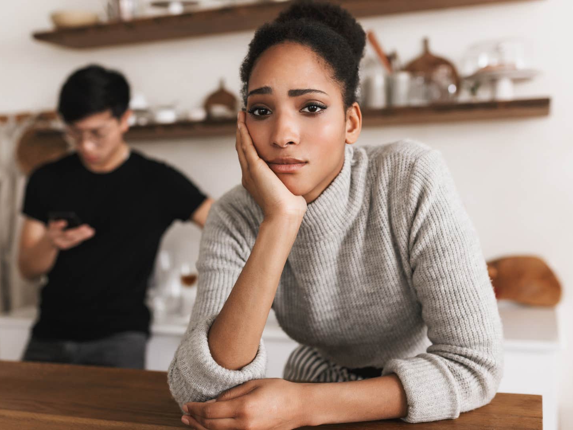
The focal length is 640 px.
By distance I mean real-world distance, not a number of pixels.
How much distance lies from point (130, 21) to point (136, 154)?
690 millimetres

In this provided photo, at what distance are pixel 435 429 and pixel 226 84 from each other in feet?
6.92

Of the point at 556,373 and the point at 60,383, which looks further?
the point at 556,373

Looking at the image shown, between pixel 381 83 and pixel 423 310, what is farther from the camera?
pixel 381 83

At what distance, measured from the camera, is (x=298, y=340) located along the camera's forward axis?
123cm

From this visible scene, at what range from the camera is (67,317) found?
81.5 inches

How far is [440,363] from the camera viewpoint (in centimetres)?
93

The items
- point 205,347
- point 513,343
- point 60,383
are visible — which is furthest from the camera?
point 513,343

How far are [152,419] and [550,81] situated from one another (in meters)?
2.01

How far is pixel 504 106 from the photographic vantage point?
7.43 feet

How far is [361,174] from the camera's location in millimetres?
1111

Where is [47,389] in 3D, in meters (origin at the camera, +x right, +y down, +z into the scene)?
(-0.42, 0.30, 1.10)

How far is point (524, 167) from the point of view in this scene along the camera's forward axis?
243 centimetres

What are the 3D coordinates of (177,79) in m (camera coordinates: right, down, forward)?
(-0.49, -0.60, 2.82)

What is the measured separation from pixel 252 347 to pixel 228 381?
0.20 ft

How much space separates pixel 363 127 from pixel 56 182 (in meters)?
1.23

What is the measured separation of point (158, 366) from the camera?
2.39 m

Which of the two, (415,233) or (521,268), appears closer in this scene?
(415,233)

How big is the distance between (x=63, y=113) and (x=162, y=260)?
887 millimetres

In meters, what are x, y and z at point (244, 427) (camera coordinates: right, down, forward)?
(-0.05, 0.28, 0.84)

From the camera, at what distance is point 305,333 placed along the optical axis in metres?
1.18

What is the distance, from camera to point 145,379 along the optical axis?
1.15 m

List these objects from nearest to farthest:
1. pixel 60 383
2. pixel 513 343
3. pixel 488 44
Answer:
pixel 60 383
pixel 513 343
pixel 488 44
